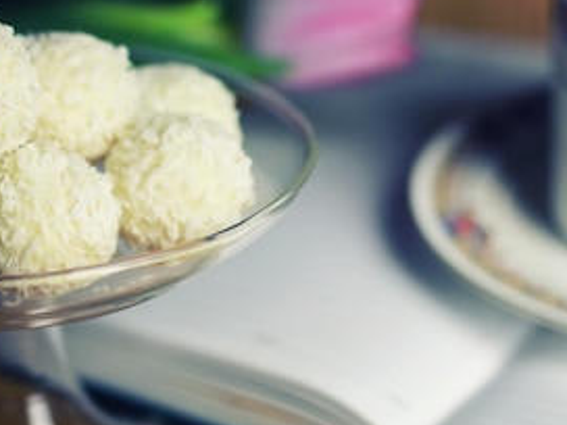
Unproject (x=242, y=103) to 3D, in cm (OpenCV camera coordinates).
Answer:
(-1, -4, 57)

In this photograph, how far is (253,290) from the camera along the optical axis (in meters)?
0.60

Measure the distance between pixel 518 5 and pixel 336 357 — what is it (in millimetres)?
394

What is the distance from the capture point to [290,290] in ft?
1.97

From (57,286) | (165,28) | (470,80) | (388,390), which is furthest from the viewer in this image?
(470,80)

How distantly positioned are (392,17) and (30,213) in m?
0.27

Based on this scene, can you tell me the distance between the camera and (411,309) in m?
0.59

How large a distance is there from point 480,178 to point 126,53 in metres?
0.23

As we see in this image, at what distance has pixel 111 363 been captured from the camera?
59cm

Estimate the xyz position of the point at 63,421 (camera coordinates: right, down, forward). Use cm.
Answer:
(-7, 7, 56)

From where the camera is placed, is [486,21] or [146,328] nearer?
[146,328]

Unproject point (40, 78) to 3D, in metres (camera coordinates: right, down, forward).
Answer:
(-0.07, -0.04, 0.46)

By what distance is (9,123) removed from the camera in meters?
0.43

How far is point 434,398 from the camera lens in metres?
0.55

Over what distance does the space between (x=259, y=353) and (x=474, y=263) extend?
0.09m

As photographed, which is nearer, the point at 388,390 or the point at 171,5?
the point at 388,390

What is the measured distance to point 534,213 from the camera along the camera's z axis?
64 centimetres

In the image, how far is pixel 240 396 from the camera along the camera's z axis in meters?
0.56

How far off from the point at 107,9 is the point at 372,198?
0.43 feet

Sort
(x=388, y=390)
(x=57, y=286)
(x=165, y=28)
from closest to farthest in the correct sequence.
(x=57, y=286)
(x=388, y=390)
(x=165, y=28)

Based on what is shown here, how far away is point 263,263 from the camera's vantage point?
2.04 feet

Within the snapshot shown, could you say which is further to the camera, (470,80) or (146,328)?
(470,80)

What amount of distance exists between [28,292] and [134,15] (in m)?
0.22
